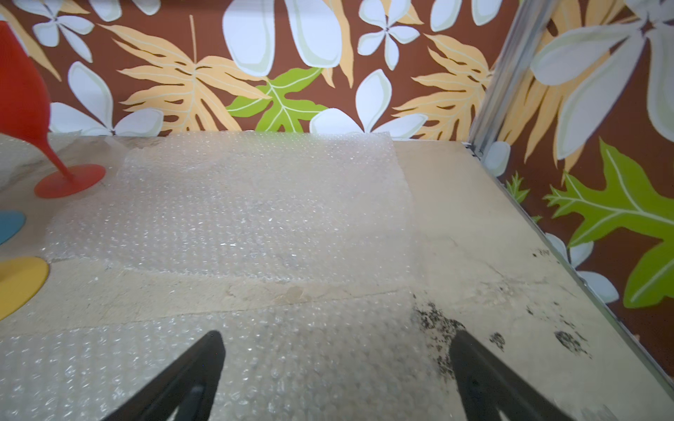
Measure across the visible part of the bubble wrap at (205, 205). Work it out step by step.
Actual size ≈ 43.1 cm
Opposite edges: (71, 203), (411, 209)
Apparent size = sqrt((411 - 71)^2 + (209 - 203)^2) = 340 px
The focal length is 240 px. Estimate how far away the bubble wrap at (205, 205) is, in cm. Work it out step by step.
Distance from the camera = focal length * actual size / apparent size = 240 * 43.1 / 340 = 30.4 cm
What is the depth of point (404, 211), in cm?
30.3
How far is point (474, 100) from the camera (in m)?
0.445
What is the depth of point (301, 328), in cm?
19.7
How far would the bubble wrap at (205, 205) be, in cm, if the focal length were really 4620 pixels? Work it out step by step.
Distance from the camera = focal length * actual size / apparent size = 4620 * 43.1 / 340 = 585.7 cm
